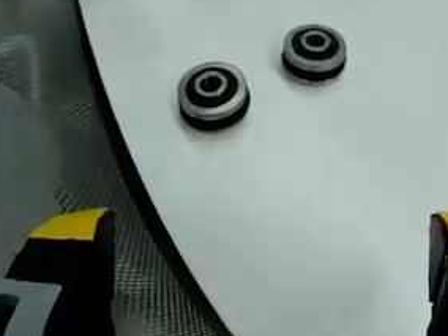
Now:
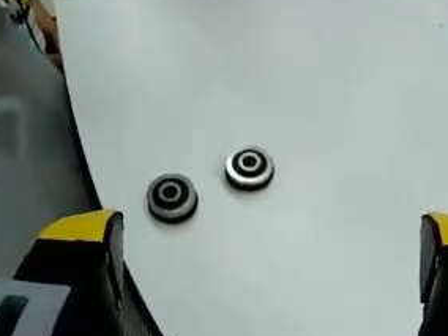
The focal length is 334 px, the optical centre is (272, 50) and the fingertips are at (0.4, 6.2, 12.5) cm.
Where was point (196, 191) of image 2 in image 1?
[246, 82]
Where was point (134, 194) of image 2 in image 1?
[160, 99]
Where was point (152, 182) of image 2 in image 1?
[185, 75]
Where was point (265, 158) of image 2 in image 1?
[336, 38]
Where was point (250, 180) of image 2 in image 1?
[315, 65]
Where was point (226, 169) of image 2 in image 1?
[284, 52]
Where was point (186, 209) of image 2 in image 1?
[231, 108]
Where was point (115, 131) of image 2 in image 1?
[135, 43]
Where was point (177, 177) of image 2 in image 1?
[220, 65]
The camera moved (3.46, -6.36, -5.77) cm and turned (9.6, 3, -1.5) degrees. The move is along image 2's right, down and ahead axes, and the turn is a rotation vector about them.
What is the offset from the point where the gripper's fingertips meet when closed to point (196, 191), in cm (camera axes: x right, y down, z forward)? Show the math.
Match in image 1: (246, 82)
Lens distortion: too large to triangulate
Depth ≈ 25.4 cm
Right of the camera ≈ -6.3 cm
Down from the camera ≈ 11.7 cm
Offset = (right, down, depth) − fingertips = (-6.3, 11.7, 25.4) − (0.4, 6.2, 12.5) = (-6.7, 5.5, 12.9) cm
Between the fingers? no
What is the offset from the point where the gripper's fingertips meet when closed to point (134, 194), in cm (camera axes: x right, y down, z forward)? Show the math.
Match in image 1: (160, 99)
Lens distortion: too large to triangulate
Depth ≈ 25.7 cm
Right of the camera ≈ -12.1 cm
Down from the camera ≈ 12.7 cm
Offset = (right, down, depth) − fingertips = (-12.1, 12.7, 25.7) − (0.4, 6.2, 12.5) = (-12.5, 6.5, 13.2) cm
Between the fingers? no
